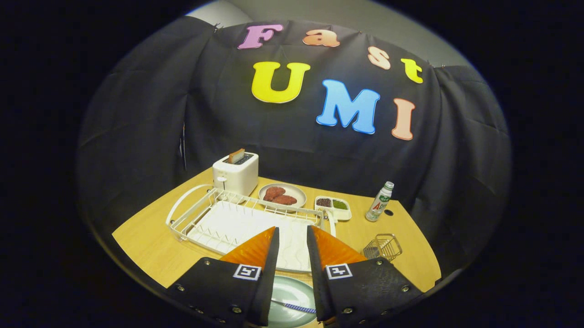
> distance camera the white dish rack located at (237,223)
0.418m.
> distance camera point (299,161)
0.841m.
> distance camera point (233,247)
0.325m.
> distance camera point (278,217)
0.481m.
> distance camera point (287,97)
0.725m.
